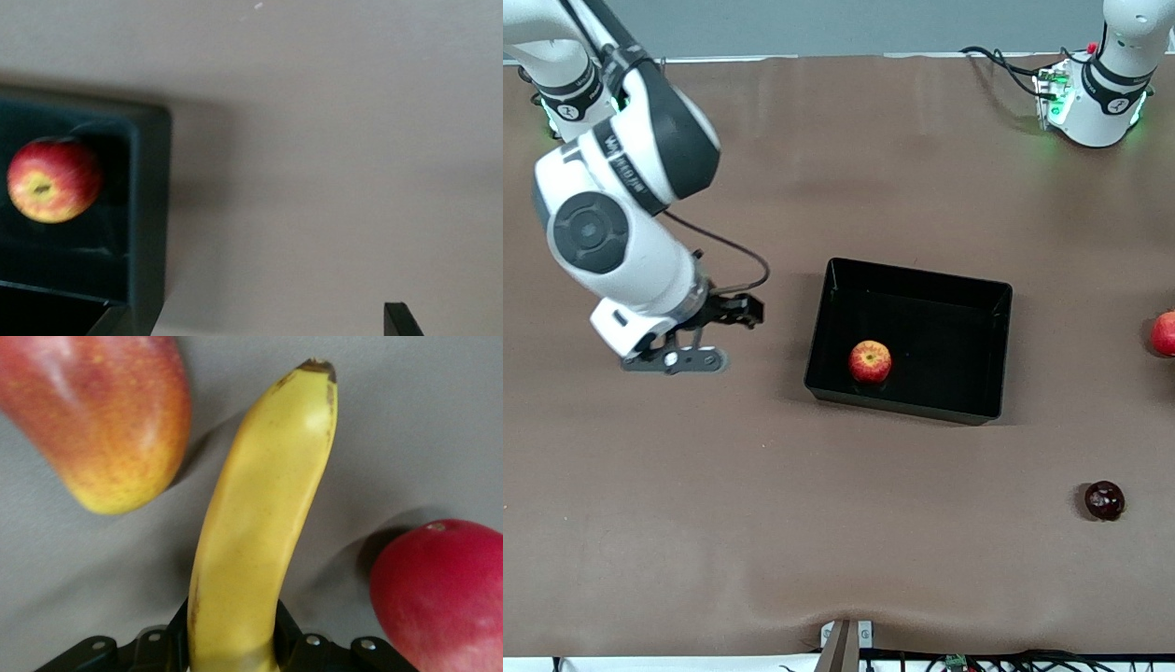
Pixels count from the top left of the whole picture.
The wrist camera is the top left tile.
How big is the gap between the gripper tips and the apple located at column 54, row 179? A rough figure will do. 11 in
